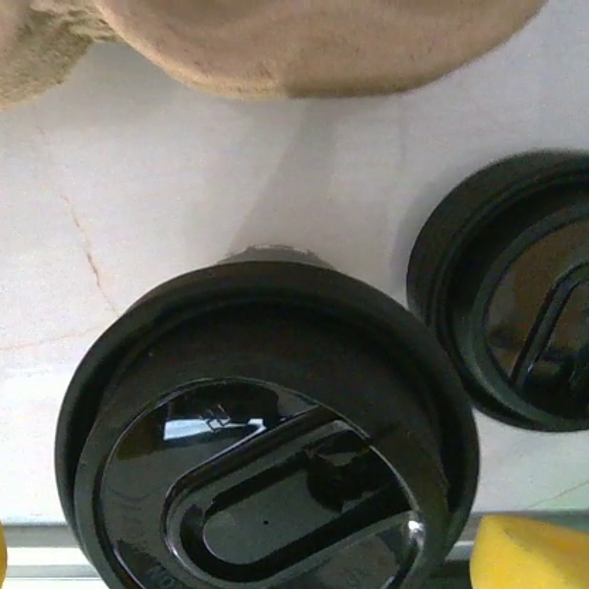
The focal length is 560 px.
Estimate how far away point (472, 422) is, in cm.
11.2
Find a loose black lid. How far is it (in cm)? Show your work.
Position in the image: (559, 305)
Edge pixels: (546, 152), (546, 431)
Size in the image = 431 − 152 = 279 px
Real size ≈ 8.7 cm
Depth = focal length × real size ÷ size in the image = 560 × 8.7 ÷ 279 = 17.5 cm
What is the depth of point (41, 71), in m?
0.14
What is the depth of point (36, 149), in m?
0.21
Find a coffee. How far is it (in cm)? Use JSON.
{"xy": [262, 524], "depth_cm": 10.2}
